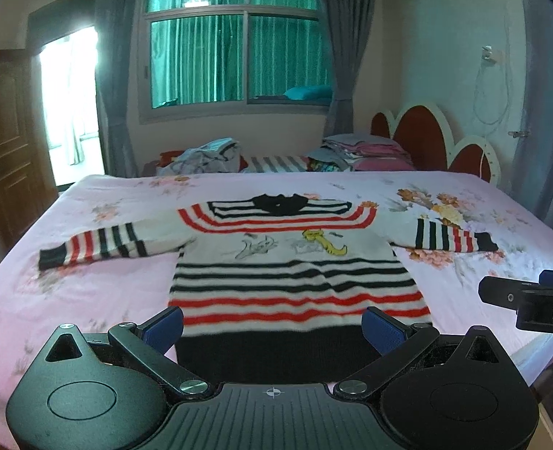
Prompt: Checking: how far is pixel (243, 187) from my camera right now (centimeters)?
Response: 83.6 centimeters.

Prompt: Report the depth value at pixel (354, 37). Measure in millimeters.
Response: 1848 millimeters.

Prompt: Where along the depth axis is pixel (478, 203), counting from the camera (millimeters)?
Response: 817 millimeters.

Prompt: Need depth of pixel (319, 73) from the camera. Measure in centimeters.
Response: 228.4 centimeters.

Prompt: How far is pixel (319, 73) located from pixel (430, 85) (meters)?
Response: 1.109 meters.

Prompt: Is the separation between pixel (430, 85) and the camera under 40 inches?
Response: No.

